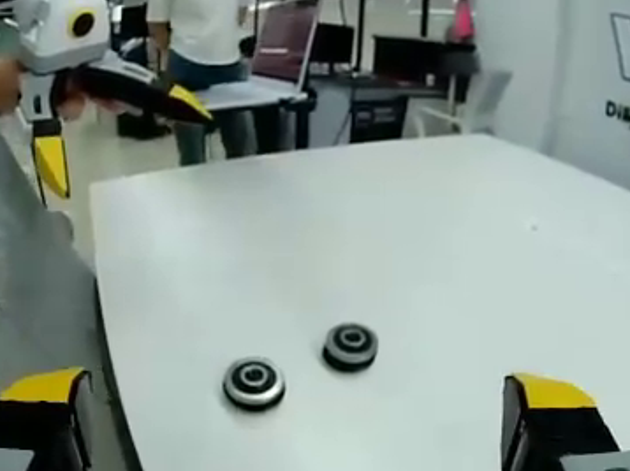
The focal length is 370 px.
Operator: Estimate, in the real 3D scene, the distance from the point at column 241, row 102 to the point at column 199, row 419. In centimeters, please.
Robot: 63.3 cm
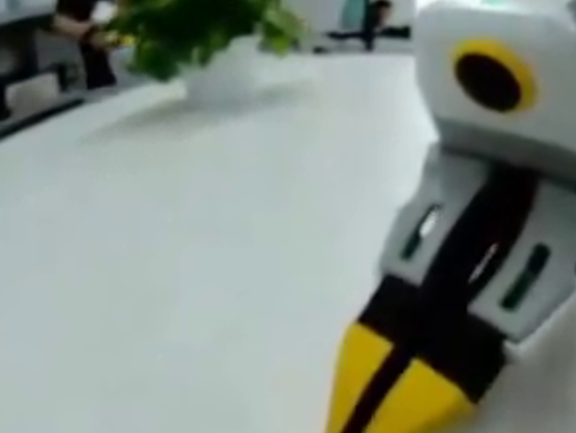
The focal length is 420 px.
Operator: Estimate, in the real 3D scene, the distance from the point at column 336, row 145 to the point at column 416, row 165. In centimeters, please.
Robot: 10.5 cm
